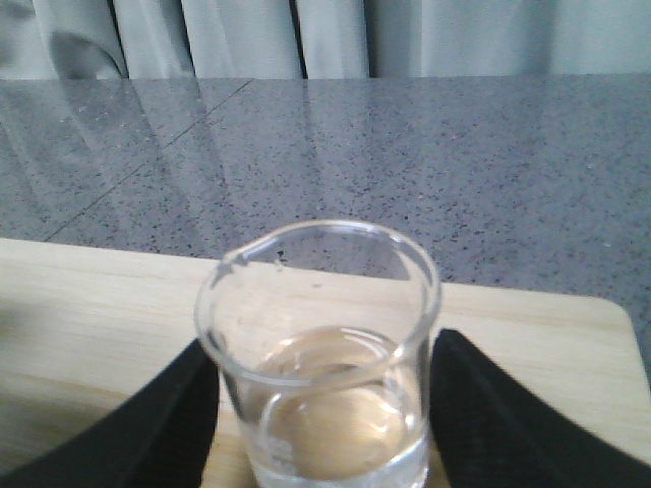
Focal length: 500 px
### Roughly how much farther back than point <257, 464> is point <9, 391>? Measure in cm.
About 5cm.

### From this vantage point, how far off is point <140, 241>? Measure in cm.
About 27cm.

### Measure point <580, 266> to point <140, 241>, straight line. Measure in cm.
About 21cm.

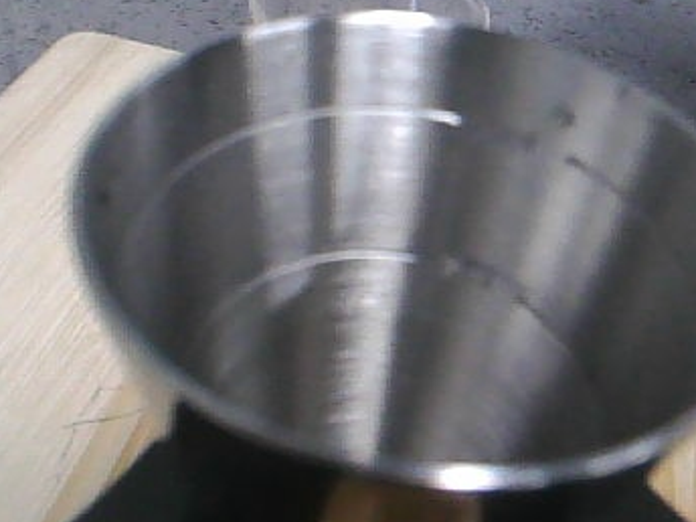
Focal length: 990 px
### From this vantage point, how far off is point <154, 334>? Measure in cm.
About 8cm.

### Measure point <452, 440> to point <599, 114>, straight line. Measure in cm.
About 3cm.

